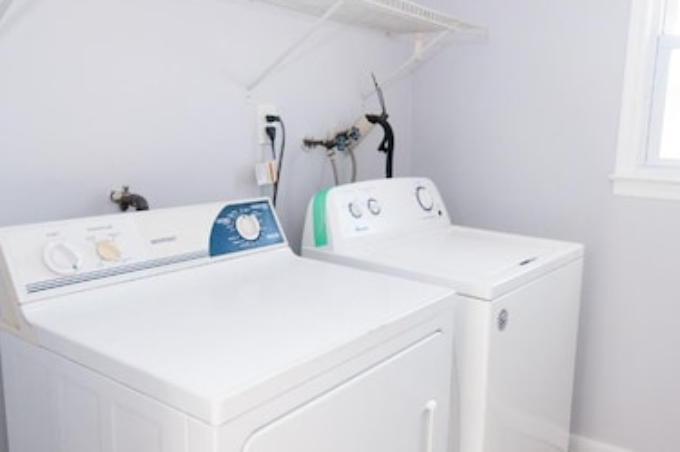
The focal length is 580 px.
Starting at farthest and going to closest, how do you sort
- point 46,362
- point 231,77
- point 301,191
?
point 301,191, point 231,77, point 46,362

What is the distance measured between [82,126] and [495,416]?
52.8 inches

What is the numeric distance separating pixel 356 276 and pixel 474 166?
122 cm

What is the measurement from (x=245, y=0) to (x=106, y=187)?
0.74 metres

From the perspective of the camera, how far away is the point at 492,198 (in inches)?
98.4

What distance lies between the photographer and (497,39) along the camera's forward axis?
240cm

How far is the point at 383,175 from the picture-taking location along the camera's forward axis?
2.59 metres

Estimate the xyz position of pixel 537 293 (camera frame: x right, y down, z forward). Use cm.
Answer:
(60, 20, 170)

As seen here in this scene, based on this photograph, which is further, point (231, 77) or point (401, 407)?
point (231, 77)

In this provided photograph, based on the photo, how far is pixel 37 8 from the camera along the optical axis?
141 centimetres

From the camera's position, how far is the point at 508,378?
161cm

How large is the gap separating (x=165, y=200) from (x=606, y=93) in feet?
5.41

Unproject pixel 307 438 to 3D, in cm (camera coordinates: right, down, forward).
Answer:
(-5, 37, 103)

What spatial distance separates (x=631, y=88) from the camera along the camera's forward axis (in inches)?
81.8

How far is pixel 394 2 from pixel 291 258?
3.04 ft

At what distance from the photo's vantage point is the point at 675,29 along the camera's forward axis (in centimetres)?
204

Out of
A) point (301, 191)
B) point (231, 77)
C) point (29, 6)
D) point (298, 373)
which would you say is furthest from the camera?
point (301, 191)

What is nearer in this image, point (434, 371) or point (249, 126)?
point (434, 371)

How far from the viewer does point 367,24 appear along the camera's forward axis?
2.35m

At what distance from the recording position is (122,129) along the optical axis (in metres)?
1.62

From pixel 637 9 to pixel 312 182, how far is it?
54.5 inches

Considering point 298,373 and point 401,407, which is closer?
point 298,373

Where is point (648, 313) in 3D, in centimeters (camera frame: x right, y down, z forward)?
(122, 34, 216)
